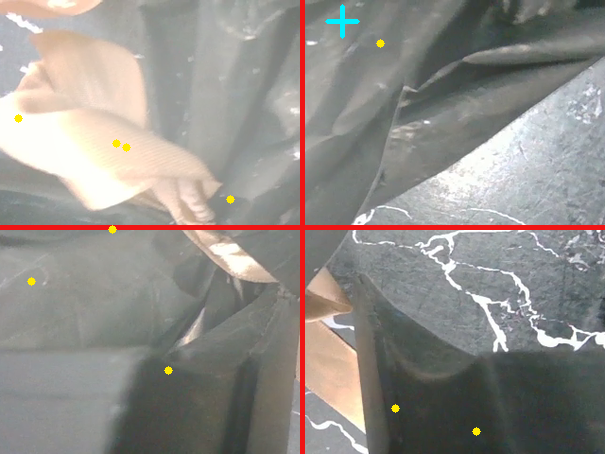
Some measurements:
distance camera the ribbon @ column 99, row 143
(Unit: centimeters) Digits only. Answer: 7.4
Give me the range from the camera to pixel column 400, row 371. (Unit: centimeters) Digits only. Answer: 6.0
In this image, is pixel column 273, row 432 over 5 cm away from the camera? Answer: yes
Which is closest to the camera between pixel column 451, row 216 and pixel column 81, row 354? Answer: pixel column 81, row 354
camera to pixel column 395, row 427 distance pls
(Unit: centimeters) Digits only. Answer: 5.9
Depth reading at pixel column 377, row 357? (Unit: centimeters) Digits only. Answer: 8.0
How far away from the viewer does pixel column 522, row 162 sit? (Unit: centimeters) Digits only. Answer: 14.2
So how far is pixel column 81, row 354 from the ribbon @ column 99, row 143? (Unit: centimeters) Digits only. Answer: 5.0
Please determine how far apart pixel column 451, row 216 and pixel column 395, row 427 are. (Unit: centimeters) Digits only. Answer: 10.4
